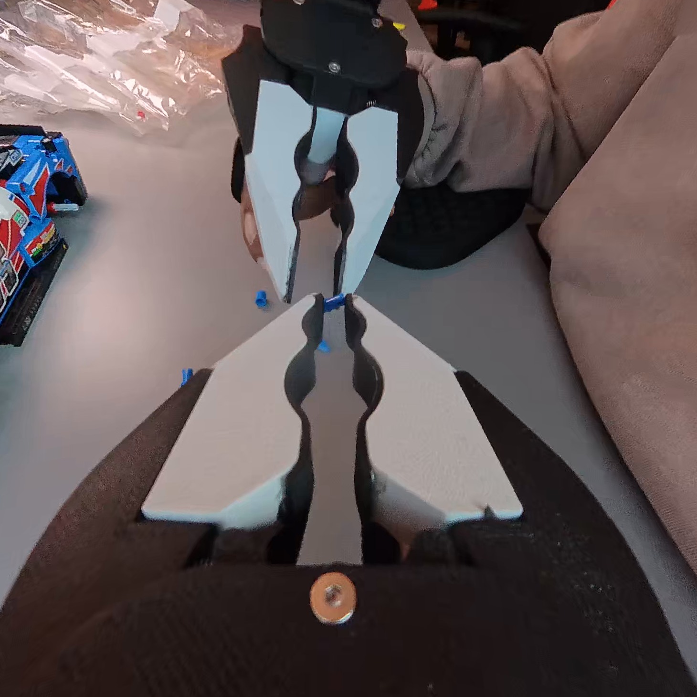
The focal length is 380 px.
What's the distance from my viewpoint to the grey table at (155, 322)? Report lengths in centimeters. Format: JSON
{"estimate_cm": 23.8}
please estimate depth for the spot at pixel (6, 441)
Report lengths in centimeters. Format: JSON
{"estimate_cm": 18.1}
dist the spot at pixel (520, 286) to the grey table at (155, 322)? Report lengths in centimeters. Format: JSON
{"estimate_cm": 26.2}
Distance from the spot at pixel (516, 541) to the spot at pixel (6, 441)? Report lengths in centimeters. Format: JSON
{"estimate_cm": 22.5}
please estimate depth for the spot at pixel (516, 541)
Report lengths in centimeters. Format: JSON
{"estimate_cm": 6.3}
